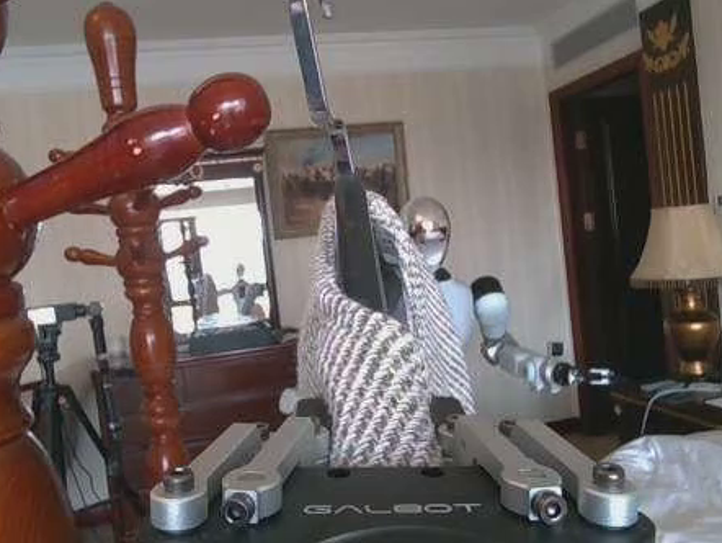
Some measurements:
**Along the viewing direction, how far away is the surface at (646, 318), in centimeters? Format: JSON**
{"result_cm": 382.2}

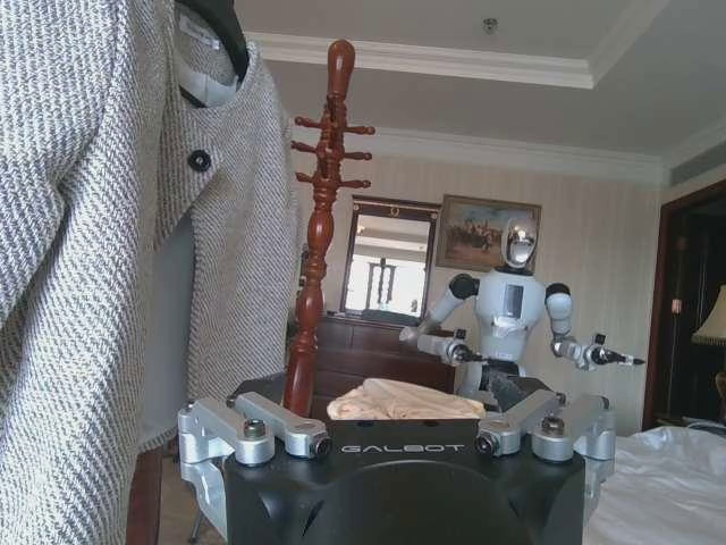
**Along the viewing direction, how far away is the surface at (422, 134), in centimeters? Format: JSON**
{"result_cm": 382.4}

